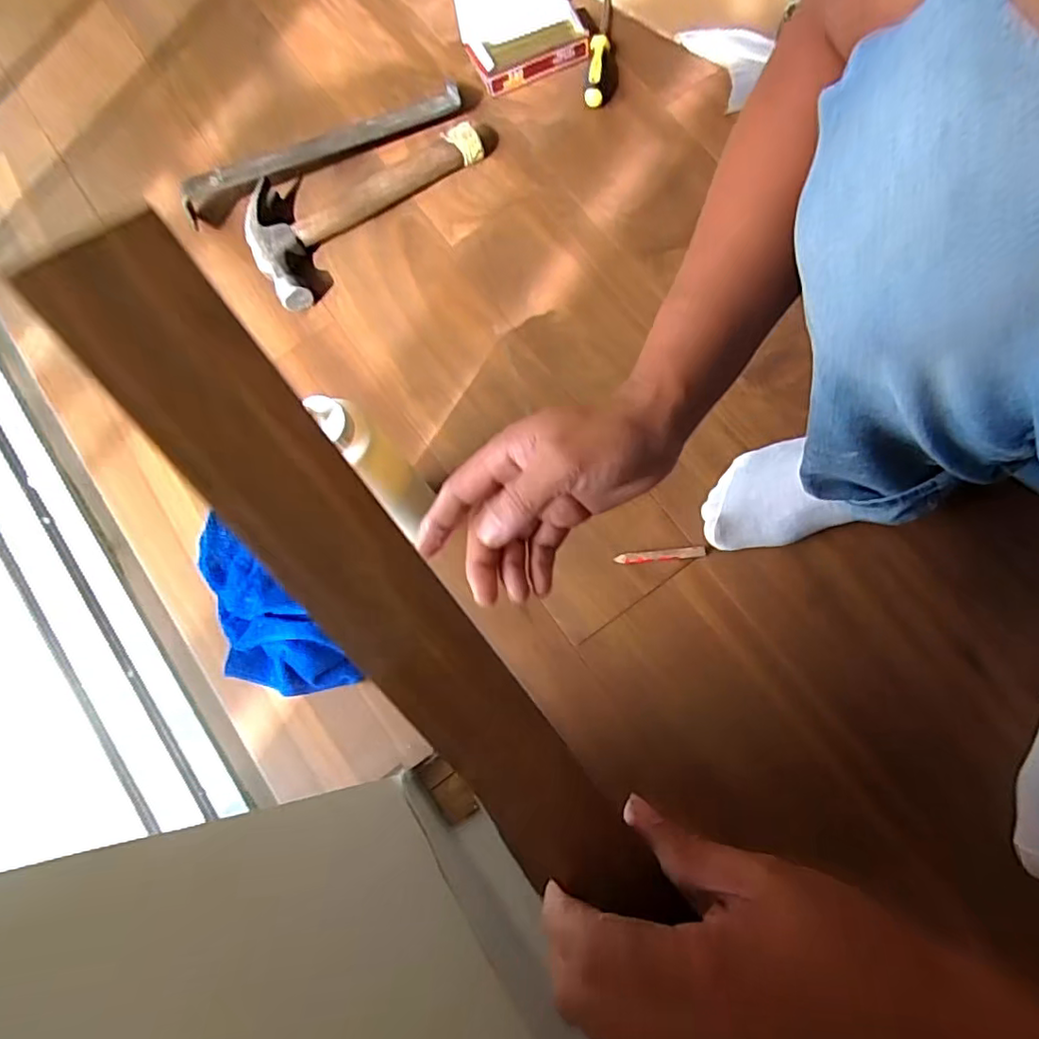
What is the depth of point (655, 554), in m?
0.59
